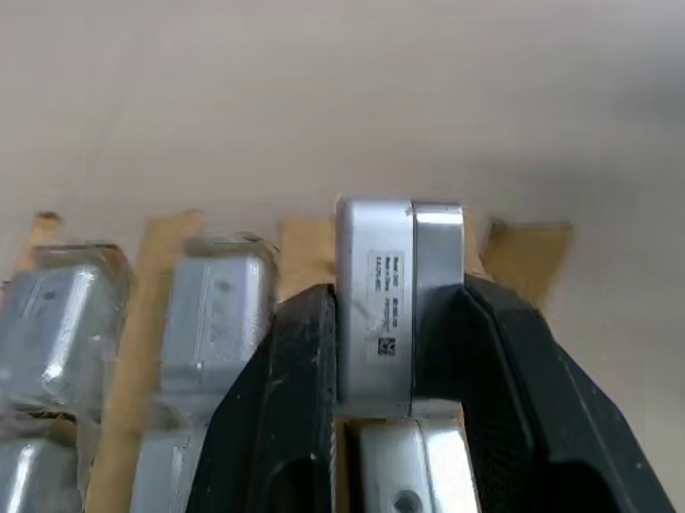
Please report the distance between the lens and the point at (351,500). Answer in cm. 11.1 cm
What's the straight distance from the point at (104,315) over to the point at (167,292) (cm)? 1.8 cm
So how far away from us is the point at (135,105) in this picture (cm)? 26.5 cm
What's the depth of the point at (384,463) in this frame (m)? 0.109 m
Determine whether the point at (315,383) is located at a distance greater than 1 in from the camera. yep
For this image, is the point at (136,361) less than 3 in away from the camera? nope
